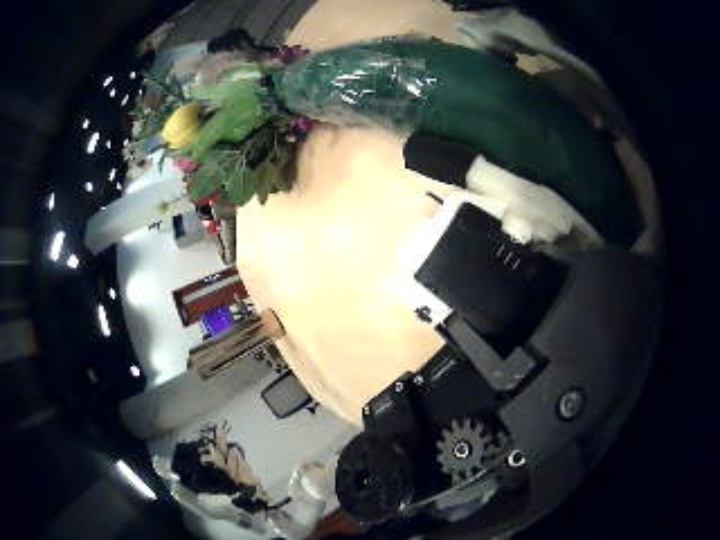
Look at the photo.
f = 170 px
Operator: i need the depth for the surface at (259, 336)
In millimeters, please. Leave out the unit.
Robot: 421
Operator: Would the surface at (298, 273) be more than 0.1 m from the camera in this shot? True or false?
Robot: True.
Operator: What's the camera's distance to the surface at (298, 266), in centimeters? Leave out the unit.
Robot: 25.6
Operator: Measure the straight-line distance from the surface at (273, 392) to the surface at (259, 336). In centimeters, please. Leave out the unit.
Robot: 182.6
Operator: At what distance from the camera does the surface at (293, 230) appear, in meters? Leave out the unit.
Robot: 0.231
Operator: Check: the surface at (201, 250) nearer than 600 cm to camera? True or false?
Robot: True.
